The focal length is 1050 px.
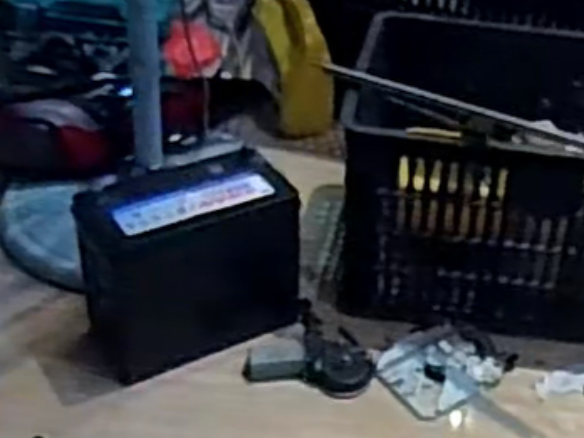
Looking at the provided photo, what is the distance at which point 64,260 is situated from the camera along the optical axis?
148.8 cm

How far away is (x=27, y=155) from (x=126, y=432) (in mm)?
528

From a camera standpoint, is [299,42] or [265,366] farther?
[299,42]

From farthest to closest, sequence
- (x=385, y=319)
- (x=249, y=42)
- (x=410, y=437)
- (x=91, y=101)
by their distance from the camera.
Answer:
1. (x=249, y=42)
2. (x=91, y=101)
3. (x=385, y=319)
4. (x=410, y=437)

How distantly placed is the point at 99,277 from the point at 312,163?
0.642m

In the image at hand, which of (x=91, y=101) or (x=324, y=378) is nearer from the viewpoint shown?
(x=324, y=378)

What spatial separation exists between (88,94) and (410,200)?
59.2cm

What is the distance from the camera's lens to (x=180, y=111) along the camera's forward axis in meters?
1.835

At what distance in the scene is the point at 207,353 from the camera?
4.328 ft

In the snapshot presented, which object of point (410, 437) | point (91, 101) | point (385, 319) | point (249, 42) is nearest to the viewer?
point (410, 437)

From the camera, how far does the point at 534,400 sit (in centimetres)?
125.6

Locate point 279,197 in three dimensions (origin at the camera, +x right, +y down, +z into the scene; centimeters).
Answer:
(-1.4, -2.7, 129.2)

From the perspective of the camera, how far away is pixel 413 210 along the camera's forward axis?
4.278ft

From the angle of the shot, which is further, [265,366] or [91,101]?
[91,101]

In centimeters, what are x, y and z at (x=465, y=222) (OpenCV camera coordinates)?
(21.6, 0.4, 129.5)

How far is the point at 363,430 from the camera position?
1229 millimetres

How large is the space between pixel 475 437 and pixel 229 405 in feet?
0.959

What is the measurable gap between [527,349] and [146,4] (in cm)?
67.4

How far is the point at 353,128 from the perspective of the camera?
127.2cm

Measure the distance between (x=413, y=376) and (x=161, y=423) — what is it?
0.300 meters

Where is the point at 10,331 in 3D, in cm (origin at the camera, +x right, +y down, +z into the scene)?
(-36.1, 14.6, 143.7)

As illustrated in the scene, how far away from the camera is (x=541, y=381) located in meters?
1.279

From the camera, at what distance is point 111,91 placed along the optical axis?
5.468ft
